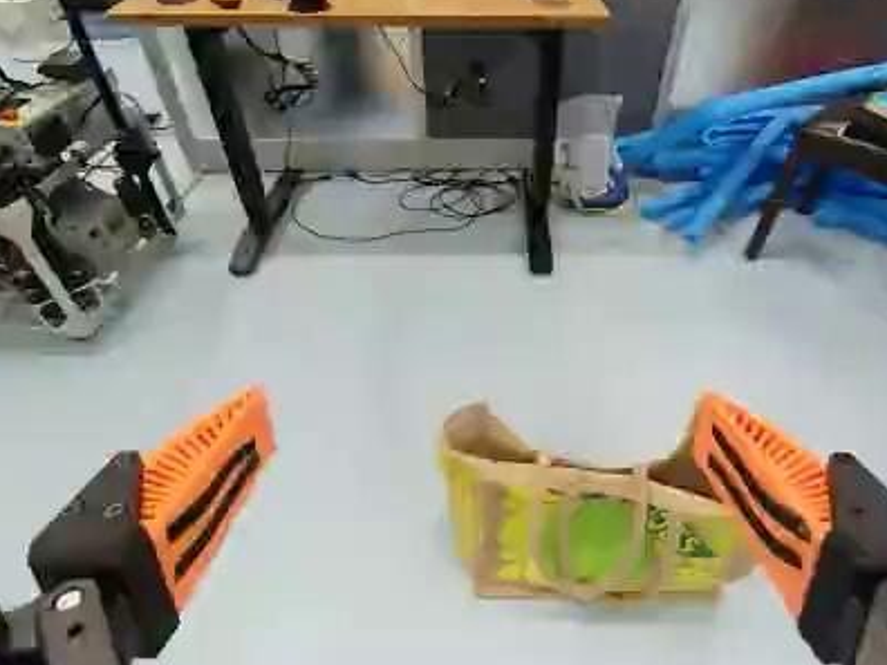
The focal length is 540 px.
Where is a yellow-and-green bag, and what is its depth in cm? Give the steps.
Pixel: (583, 531)
Endpoints: (444, 485), (720, 590)
Span in the image = √((720 - 444)² + (590 - 485)²) = 295 px
Physical span ≈ 47.1 cm
Distance from the camera = focal length · physical span / span in the image = 540 · 47.1 / 295 = 86.2 cm
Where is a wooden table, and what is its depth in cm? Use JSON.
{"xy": [386, 5], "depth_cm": 111.6}
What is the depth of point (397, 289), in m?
1.503
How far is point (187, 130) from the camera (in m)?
1.907
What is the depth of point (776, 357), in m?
1.333
